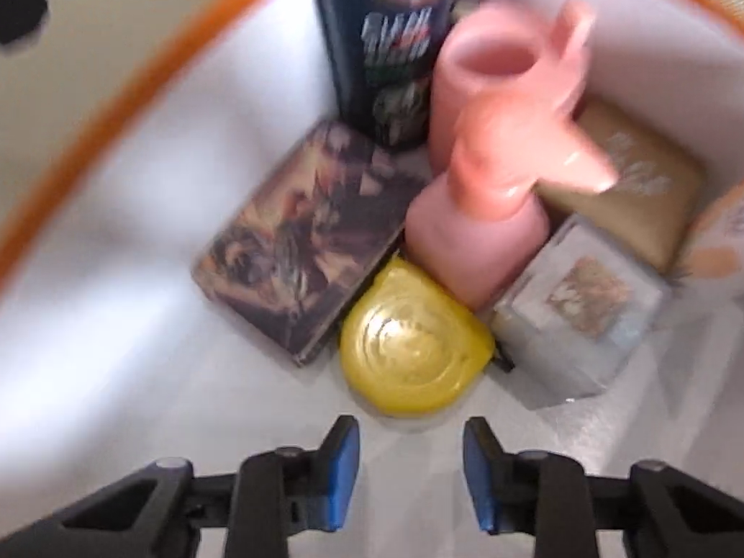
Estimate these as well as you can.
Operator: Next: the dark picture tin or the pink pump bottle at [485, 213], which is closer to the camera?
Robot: Of the pink pump bottle at [485, 213] and the dark picture tin, the one nearer the lens is the pink pump bottle.
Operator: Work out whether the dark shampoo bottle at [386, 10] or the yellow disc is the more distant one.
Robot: Looking at the dark shampoo bottle at [386, 10] and the yellow disc, the one further back is the yellow disc.
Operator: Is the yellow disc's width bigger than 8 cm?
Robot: nope
